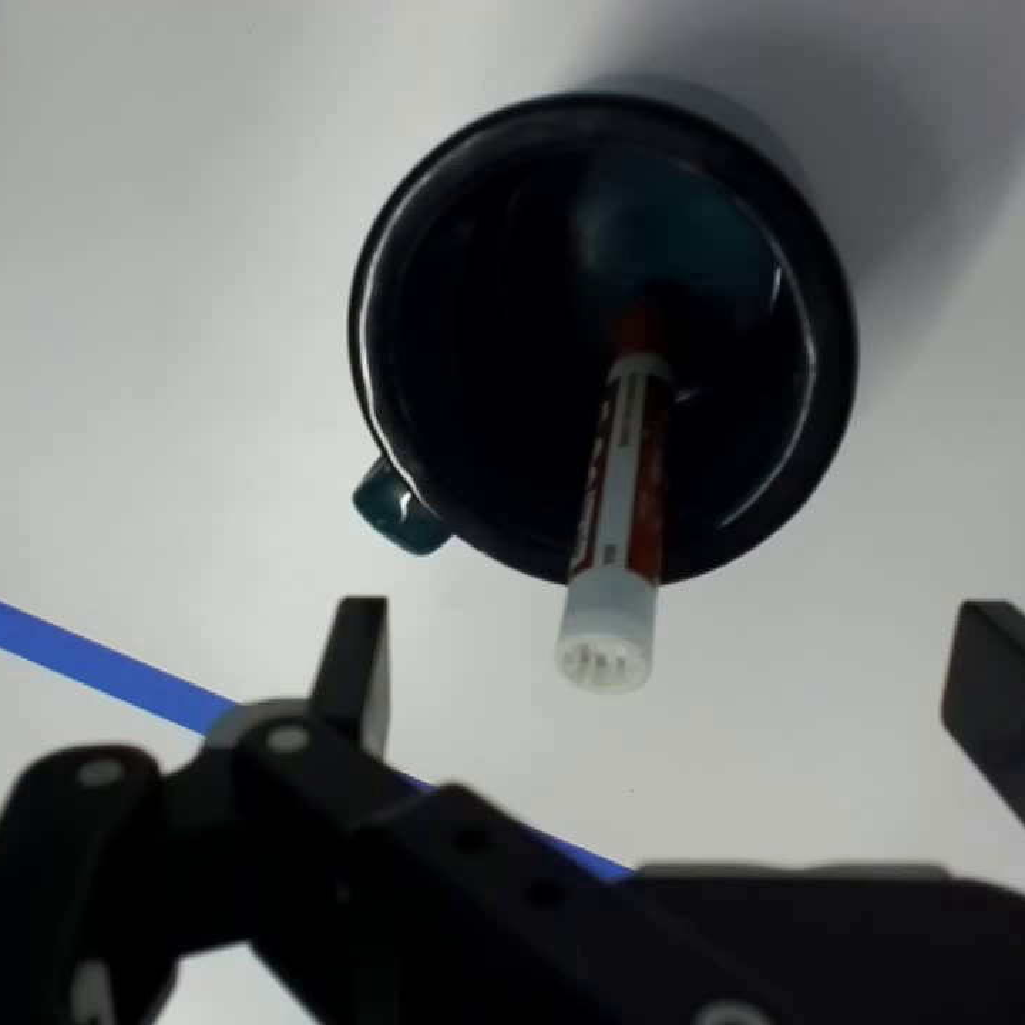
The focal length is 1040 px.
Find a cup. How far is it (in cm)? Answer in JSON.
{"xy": [534, 299], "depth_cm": 29.0}
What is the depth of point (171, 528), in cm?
37.5
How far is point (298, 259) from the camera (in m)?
0.315
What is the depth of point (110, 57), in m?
0.302
